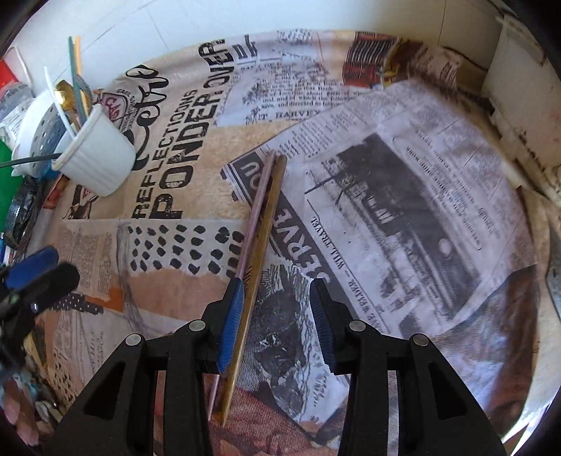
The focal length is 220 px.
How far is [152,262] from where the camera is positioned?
0.17m

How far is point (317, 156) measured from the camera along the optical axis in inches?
7.05

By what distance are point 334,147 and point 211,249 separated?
0.14 m

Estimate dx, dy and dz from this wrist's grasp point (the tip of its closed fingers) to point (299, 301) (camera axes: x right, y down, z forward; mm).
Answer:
(16, 10, 12)

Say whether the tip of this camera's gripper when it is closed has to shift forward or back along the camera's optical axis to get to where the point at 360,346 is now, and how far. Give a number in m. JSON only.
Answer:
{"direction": "back", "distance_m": 0.065}

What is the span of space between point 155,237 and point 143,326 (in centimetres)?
8.2

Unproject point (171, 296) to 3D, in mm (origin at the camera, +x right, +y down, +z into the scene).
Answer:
(-84, 53, 158)

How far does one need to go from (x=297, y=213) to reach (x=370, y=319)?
0.308 feet

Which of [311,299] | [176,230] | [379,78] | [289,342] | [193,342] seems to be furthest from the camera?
[379,78]

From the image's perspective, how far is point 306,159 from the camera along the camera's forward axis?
0.588 feet

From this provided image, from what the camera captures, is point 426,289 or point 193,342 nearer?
point 193,342

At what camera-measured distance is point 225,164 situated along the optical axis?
19.2 cm

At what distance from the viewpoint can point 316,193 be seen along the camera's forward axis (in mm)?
166

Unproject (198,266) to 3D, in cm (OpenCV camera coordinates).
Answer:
(-6.0, 2.7, 16.3)

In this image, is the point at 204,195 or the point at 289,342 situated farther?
the point at 204,195

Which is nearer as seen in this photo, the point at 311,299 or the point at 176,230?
the point at 311,299

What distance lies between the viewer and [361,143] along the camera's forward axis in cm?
17.6

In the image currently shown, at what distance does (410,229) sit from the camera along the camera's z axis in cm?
14.3

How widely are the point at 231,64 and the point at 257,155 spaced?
210 millimetres

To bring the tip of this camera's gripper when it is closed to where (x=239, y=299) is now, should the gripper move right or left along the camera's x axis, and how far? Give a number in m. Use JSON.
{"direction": "left", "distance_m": 0.019}

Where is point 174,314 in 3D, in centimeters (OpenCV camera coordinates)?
(-8.1, 6.7, 15.2)

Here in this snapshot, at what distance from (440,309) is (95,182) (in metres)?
0.36

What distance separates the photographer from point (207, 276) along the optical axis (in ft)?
0.52

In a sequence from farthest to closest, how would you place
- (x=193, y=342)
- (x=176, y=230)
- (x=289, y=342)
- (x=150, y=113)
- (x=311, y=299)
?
1. (x=150, y=113)
2. (x=176, y=230)
3. (x=289, y=342)
4. (x=311, y=299)
5. (x=193, y=342)

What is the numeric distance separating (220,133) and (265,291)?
0.17 meters

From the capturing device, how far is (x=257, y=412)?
117mm

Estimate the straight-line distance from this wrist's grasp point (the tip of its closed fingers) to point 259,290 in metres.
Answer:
0.02
